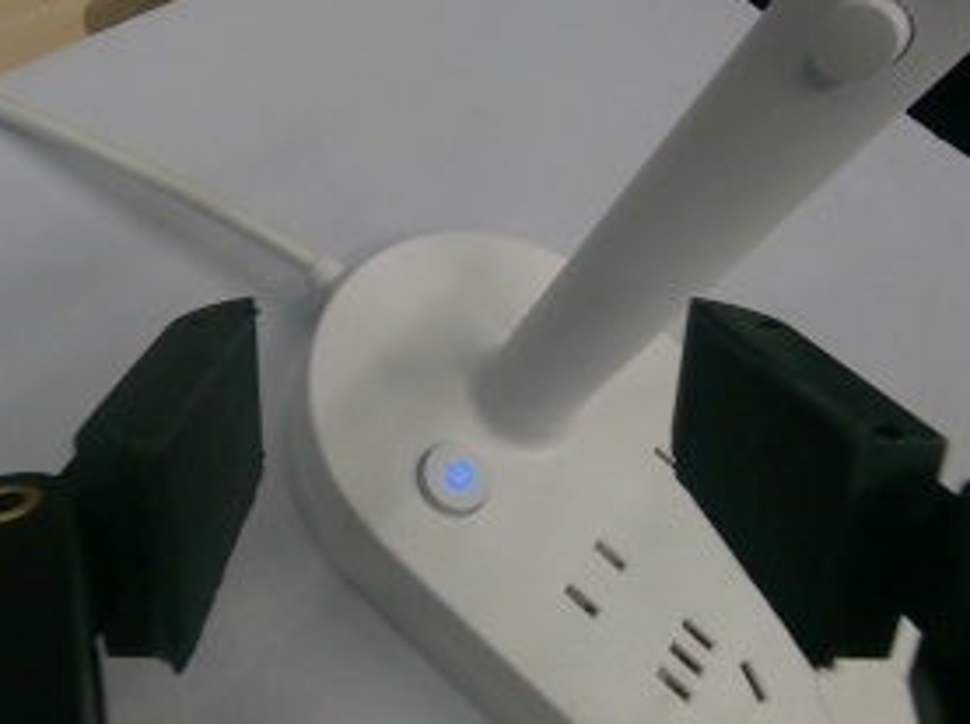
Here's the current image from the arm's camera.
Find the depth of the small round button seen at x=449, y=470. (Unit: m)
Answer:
The camera is 0.162 m from the small round button seen at x=449, y=470.
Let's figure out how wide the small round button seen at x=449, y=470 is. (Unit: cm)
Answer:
roughly 1.5 cm
